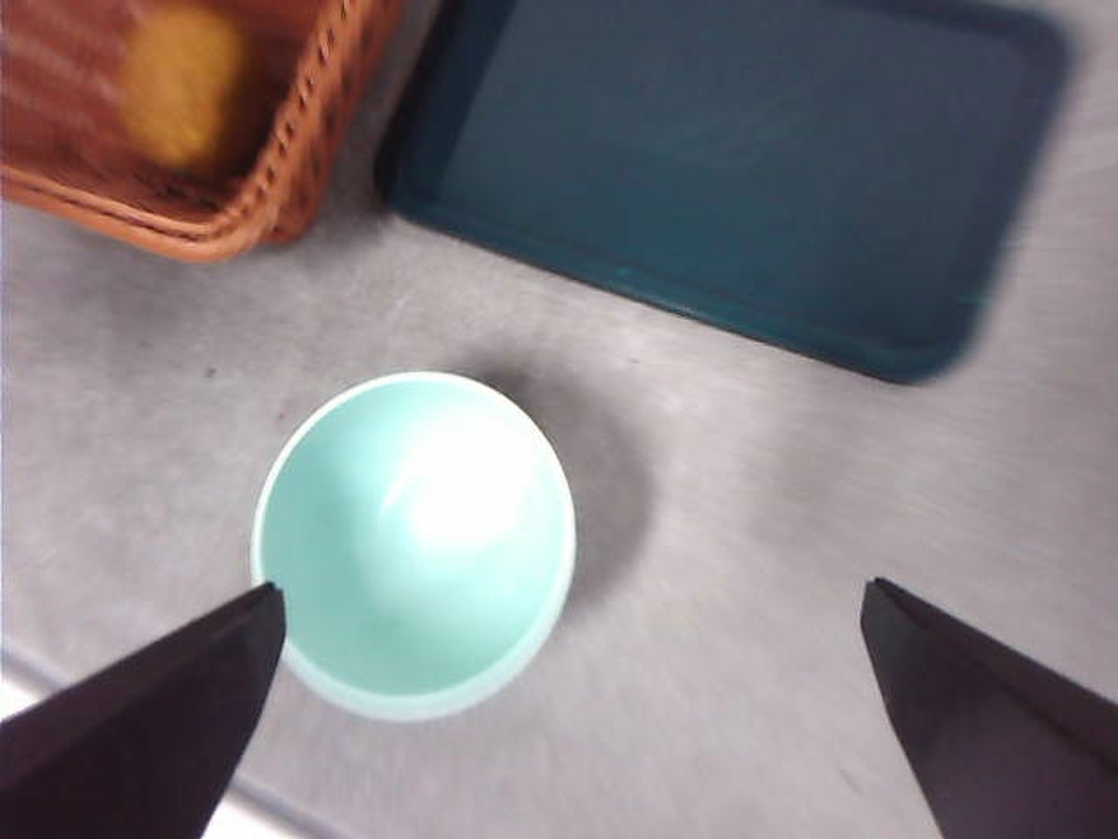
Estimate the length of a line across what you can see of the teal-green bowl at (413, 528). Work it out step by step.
Actual size ≈ 12.1 cm
Edges: (354, 389), (477, 701)
Size in pixels = √((477 - 354)² + (701 - 389)²) = 335 px
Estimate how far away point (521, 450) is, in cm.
32.2
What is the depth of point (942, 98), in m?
0.319
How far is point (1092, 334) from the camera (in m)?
0.297
